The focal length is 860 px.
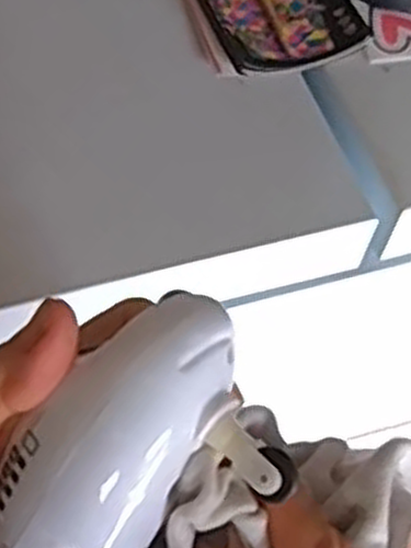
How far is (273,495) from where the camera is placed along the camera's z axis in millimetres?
214

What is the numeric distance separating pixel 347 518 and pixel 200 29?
1.196 feet

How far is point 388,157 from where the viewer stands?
1.628 feet

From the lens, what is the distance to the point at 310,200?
478 mm

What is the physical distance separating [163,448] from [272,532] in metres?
0.035

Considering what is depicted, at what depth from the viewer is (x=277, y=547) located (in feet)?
0.734

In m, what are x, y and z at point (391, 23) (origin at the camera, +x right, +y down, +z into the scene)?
(0.113, -0.154, 0.543)

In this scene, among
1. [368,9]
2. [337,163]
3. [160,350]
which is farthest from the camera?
[368,9]

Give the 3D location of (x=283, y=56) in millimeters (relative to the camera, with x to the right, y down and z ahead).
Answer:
(46, -130, 520)

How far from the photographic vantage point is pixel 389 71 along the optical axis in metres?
0.525

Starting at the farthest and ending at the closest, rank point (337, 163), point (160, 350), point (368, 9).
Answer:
point (368, 9)
point (337, 163)
point (160, 350)

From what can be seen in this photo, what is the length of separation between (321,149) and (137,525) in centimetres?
31.5

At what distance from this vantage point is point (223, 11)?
1.740 ft

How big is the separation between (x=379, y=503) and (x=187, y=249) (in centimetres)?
23.7

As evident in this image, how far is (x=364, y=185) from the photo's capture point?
1.591 feet

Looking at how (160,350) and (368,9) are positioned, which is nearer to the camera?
(160,350)

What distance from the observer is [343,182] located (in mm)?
485

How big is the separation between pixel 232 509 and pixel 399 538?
4.7 cm

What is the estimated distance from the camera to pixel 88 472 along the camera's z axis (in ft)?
0.705

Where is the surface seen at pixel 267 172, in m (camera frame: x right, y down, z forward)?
(0.034, -0.057, 0.486)

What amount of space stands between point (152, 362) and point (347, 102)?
33.9cm

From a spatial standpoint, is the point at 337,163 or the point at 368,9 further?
the point at 368,9
